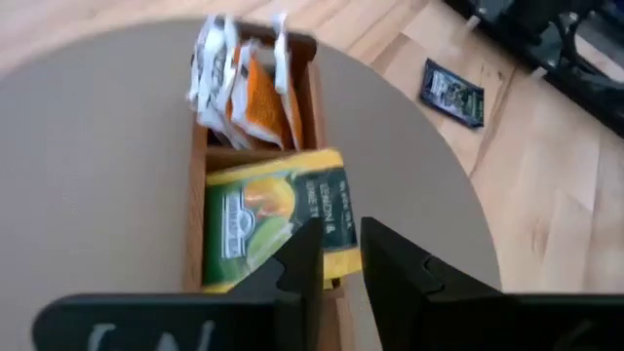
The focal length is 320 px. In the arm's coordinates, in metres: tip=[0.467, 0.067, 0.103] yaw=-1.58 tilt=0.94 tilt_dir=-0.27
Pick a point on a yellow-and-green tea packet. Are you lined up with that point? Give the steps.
Yellow-and-green tea packet: pixel (274, 219)
Spot straight below the gripper: (276, 291)
Error right in the picture ≈ -0.016 m
Error up in the picture ≈ 0.022 m
Picture right, in the arm's axes = (cos(yaw), sin(yaw)) = (cos(-1.58), sin(-1.58)) = (-0.009, -1.000)
Picture up, in the arm's axes = (-sin(yaw), cos(yaw)) = (1.000, -0.009)
Move = error right × picture right + error up × picture up = -0.016 × (-0.009, -1.000) + 0.022 × (1.000, -0.009) = (0.022, 0.016) m
Goal = tip + move = (0.467, 0.067) + (0.022, 0.016) = (0.489, 0.083) m
Distance to move = √(0.022² + 0.016²) = 0.027 m
Lined up (within 0.02 m)? 0.027 ≥ 0.02, so no
